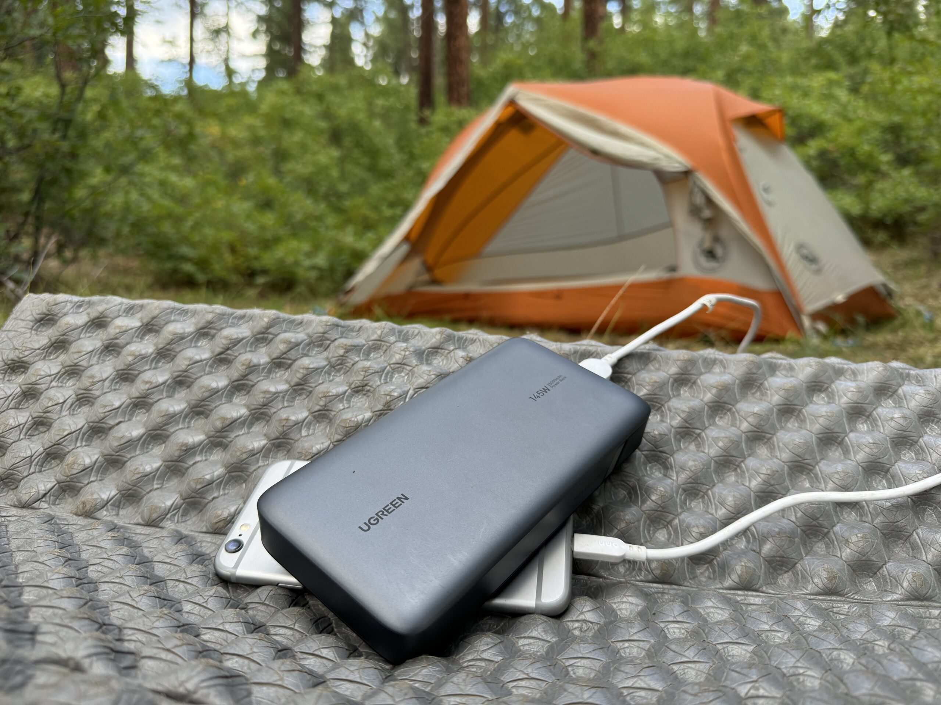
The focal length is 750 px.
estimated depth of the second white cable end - 28.8 centimeters
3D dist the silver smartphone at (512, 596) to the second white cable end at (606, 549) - 4.4 centimeters
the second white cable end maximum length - 2.8 centimeters
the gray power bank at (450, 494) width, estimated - 6.9 centimeters
